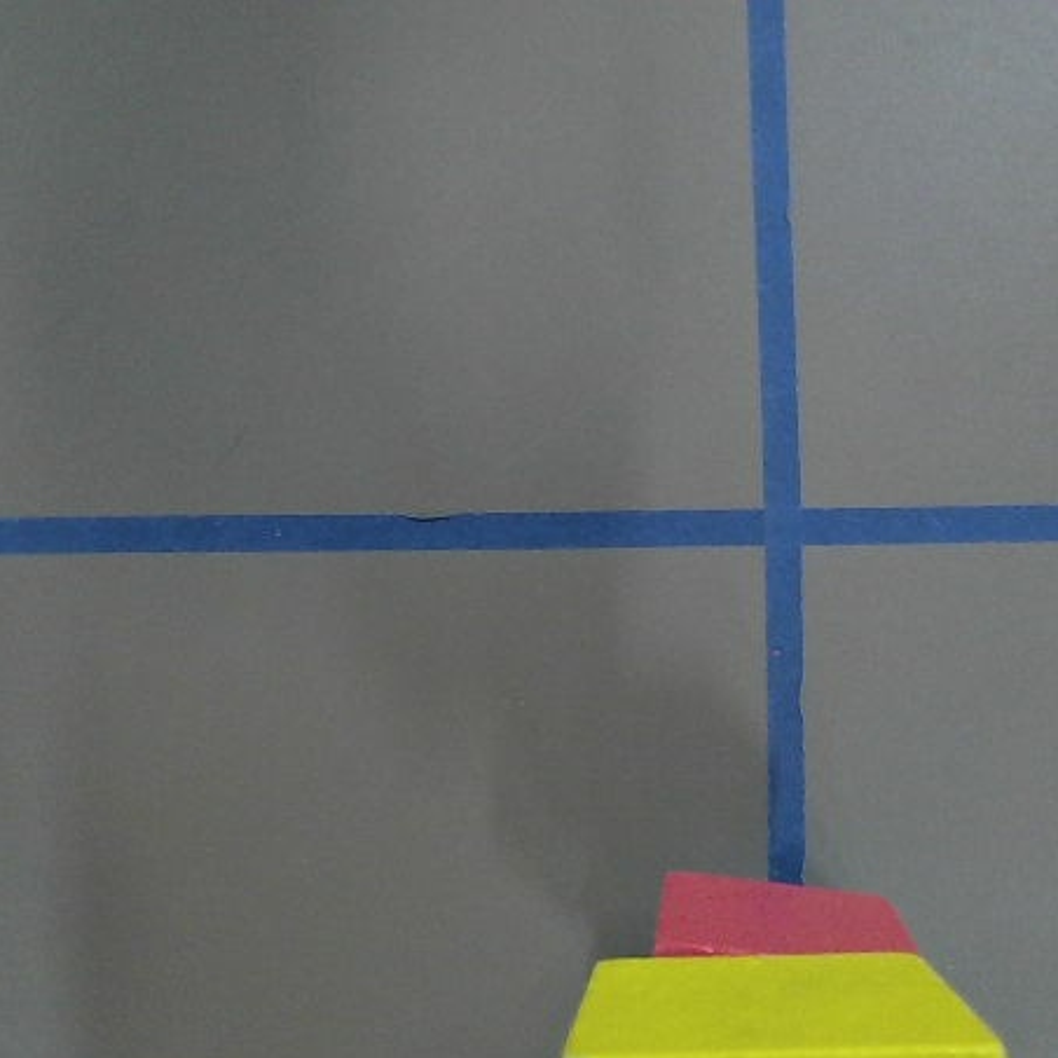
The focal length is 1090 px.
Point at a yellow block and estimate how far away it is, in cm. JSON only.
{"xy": [825, 1038], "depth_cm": 15.1}
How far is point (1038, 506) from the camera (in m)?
0.293
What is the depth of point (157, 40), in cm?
29.3
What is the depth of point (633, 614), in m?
0.293
